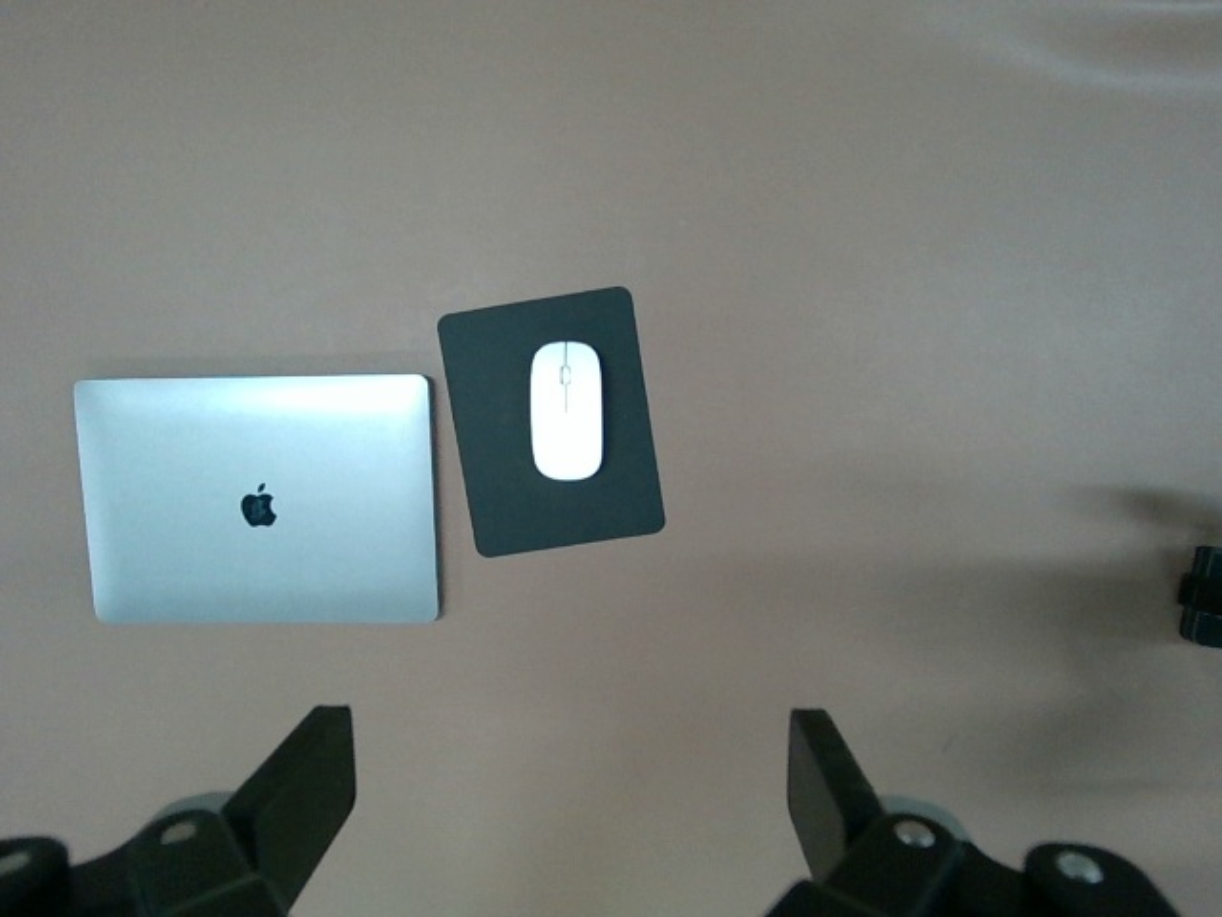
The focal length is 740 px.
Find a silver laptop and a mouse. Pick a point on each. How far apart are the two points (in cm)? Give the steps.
Silver laptop: at (270, 497), depth ≈ 62.7 cm
Mouse: at (566, 371), depth ≈ 60.0 cm
Gap across the image ≈ 27.4 cm
Depth gap = 62.7 - 60.0 = 2.7 cm
Total distance = sqrt(gap across the image^2 + depth gap^2) = sqrt(27.4^2 + 2.7^2) = 27.5 cm
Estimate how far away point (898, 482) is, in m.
0.625
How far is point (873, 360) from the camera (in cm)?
61.5
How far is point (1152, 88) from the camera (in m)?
0.588
